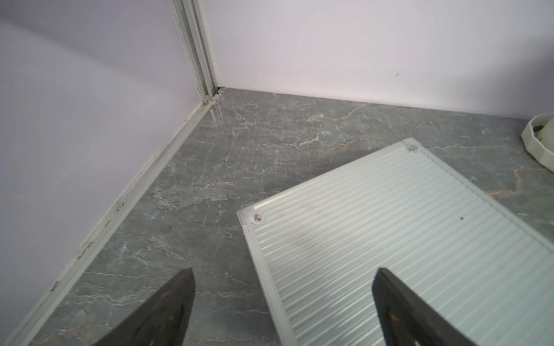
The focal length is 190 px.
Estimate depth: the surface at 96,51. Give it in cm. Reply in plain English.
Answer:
The depth of the surface at 96,51 is 24.8 cm.
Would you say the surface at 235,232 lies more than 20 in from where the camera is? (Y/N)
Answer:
N
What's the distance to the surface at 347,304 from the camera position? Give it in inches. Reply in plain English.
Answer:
Measured from the camera, the surface at 347,304 is 4.8 in away.
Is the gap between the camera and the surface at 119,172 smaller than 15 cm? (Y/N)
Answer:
N
